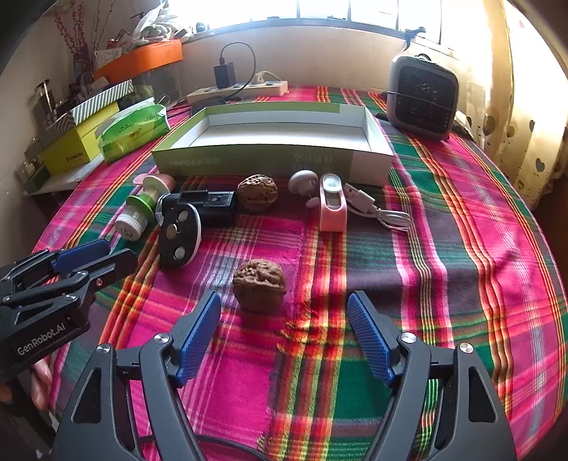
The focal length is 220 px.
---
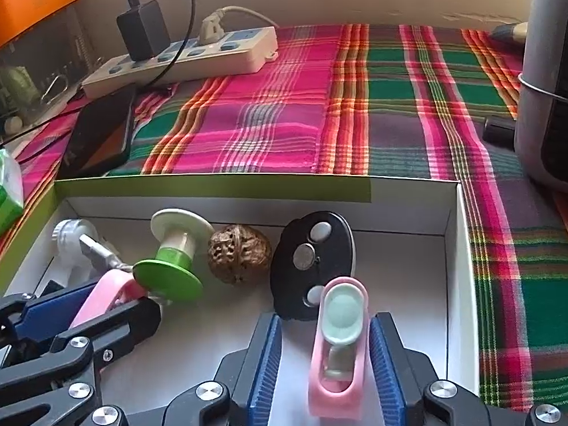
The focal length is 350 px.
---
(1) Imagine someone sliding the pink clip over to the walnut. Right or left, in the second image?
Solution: left
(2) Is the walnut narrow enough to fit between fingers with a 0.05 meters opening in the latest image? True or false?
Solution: True
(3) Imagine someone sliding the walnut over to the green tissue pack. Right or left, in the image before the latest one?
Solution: left
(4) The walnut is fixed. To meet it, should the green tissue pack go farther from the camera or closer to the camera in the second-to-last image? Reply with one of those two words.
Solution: closer
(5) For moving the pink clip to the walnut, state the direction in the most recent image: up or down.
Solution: up
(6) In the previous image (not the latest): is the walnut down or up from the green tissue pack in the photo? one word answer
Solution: down
